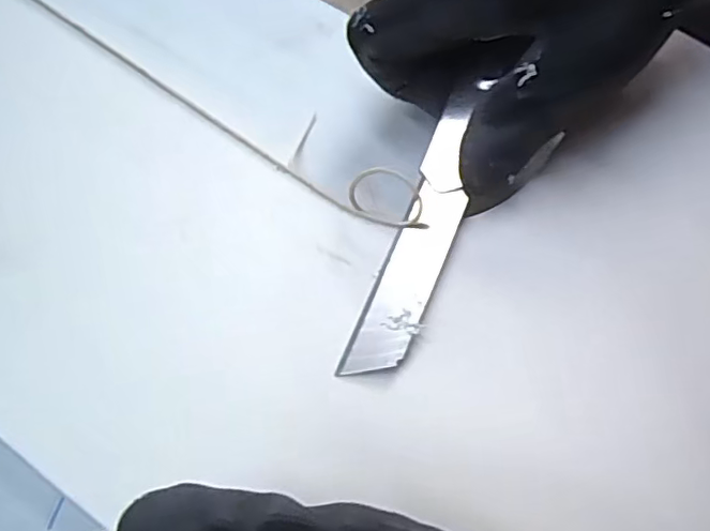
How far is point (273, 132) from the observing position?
23.6cm

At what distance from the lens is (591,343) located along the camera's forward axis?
0.616 feet

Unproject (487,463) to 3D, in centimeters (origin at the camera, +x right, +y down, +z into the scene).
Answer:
(3.8, 5.7, 17.6)

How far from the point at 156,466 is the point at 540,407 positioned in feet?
0.370

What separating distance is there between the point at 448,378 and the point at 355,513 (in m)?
0.056

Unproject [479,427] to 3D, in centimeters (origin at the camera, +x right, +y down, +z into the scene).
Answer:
(3.7, 4.8, 18.0)

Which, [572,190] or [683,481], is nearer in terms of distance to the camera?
[683,481]

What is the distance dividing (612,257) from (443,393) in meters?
0.070

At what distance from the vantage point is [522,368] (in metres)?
0.186

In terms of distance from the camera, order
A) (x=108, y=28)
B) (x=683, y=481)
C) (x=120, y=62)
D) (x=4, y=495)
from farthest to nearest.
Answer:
1. (x=108, y=28)
2. (x=120, y=62)
3. (x=4, y=495)
4. (x=683, y=481)

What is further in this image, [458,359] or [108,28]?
[108,28]

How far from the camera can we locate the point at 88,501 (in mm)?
174

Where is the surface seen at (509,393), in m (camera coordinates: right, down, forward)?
(0.046, 0.038, 0.183)

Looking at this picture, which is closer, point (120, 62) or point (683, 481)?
point (683, 481)

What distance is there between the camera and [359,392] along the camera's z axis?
184mm

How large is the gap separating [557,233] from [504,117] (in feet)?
0.138

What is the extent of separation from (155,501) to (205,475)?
0.030m

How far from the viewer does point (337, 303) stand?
0.194 meters

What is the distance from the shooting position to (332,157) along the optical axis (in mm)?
230

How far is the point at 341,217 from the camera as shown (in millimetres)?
203

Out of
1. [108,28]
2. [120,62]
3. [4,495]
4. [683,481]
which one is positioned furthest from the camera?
[108,28]

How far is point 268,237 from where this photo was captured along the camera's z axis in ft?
0.664

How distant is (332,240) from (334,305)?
22 millimetres
